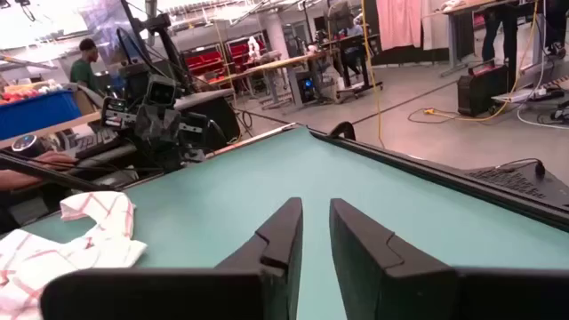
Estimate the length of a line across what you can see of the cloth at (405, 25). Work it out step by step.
Real size ≈ 58.7 cm
Edges: (380, 25), (420, 25)
Apparent size = 420 − 380 = 40 px
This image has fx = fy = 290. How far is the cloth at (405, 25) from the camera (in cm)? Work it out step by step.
Depth = focal length × real size / apparent size = 290 × 58.7 / 40 = 425.6 cm
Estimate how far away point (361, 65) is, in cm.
424.5
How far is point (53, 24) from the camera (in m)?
2.973
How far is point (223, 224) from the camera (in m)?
0.433
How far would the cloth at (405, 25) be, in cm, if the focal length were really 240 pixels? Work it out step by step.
Depth = focal length × real size / apparent size = 240 × 58.7 / 40 = 352.2 cm
